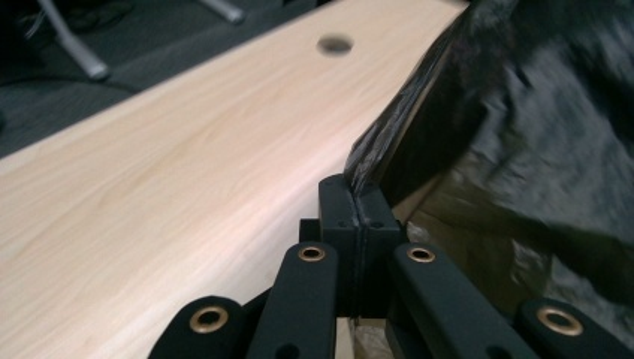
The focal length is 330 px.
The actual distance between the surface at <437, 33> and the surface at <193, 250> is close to 45.2 cm.
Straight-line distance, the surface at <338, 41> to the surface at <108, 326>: 42.0 cm.
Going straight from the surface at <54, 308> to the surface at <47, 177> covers 13.4 cm.
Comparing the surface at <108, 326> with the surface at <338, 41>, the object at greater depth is the surface at <338, 41>.
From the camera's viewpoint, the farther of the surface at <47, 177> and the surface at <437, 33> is the surface at <437, 33>.
